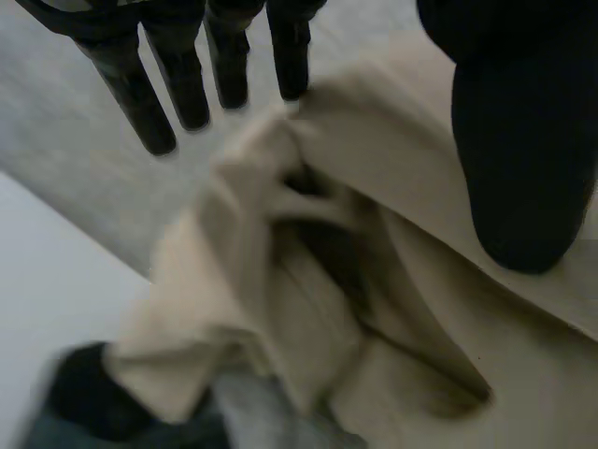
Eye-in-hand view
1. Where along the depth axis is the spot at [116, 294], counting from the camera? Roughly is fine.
489 millimetres
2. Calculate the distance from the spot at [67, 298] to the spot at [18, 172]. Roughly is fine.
195 millimetres
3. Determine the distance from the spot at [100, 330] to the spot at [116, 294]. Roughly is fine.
63 millimetres
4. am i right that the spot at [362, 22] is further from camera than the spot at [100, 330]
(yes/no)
yes
